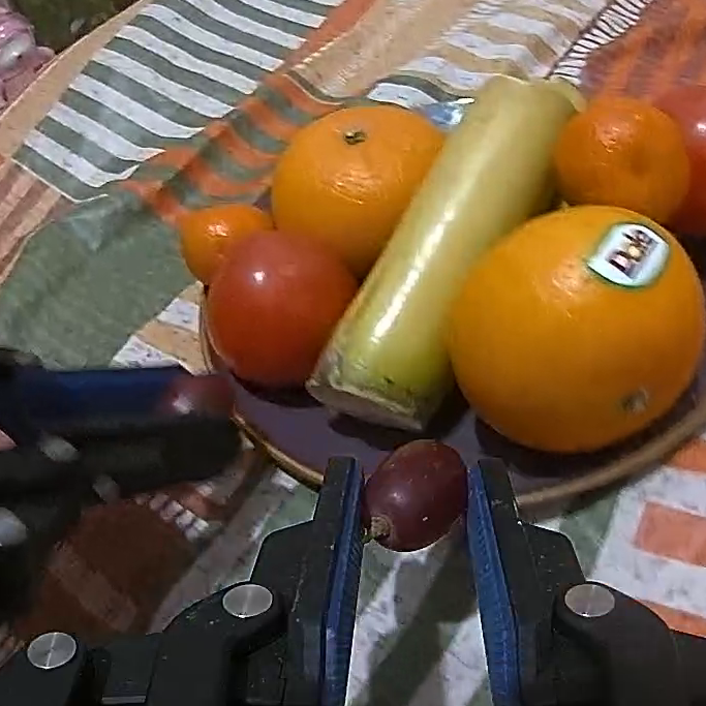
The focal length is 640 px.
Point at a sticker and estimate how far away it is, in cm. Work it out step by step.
Location: (631, 253)
Opposite edges: (604, 237), (658, 276)
Size in pixels = √((658 − 604)² + (276 − 237)²) = 67 px
Actual size ≈ 1.4 cm
Distance = focal length × actual size / size in pixels = 640 × 1.4 / 67 = 13.4 cm
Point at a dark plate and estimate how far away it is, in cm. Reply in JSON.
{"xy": [292, 426], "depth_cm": 18.3}
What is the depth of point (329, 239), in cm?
19.7
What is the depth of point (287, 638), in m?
0.074
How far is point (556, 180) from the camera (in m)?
0.172
